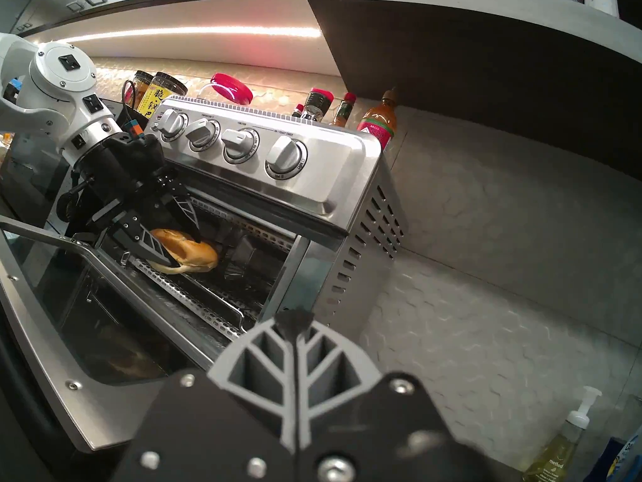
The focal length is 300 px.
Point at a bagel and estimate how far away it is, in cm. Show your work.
Location: (186, 252)
Endpoints: (184, 233), (184, 272)
Apparent size = 272 − 233 = 39 px
Physical size ≈ 5.2 cm
Distance from the camera = focal length × physical size ÷ apparent size = 300 × 5.2 ÷ 39 = 40.0 cm
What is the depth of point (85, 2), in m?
0.852
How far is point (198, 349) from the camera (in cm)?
31.3
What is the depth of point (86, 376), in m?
0.180
